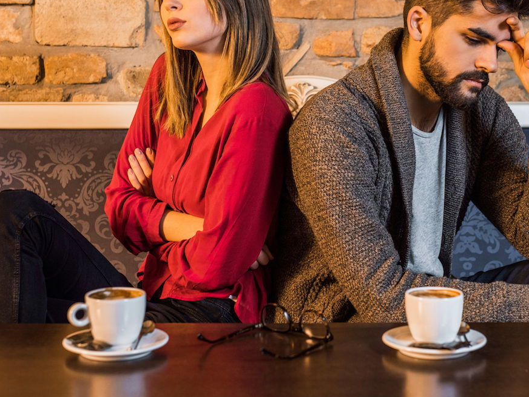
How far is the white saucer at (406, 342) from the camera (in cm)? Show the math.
Edge pixels: (381, 338), (485, 344)
Physical size ≈ 13.7 cm
Size in pixels = √((485 − 381)² + (344 − 338)²) = 104 px
Focal length ≈ 790 px
Depth = focal length × physical size ÷ size in pixels = 790 × 13.7 ÷ 104 = 104.1 cm
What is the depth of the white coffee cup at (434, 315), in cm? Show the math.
Edge pixels: (405, 313), (462, 313)
Physical size ≈ 7.5 cm
Size in pixels = 462 − 405 = 57 px
Depth = focal length × physical size ÷ size in pixels = 790 × 7.5 ÷ 57 = 103.9 cm
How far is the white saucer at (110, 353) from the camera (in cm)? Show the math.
Edge pixels: (61, 342), (169, 340)
Physical size ≈ 13.8 cm
Size in pixels = √((169 − 61)² + (342 − 340)²) = 108 px
Depth = focal length × physical size ÷ size in pixels = 790 × 13.8 ÷ 108 = 100.9 cm
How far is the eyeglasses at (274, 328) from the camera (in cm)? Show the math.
Edge pixels: (198, 334), (333, 338)
Physical size ≈ 19.3 cm
Size in pixels = √((333 − 198)² + (338 − 334)²) = 135 px
Depth = focal length × physical size ÷ size in pixels = 790 × 19.3 ÷ 135 = 112.9 cm
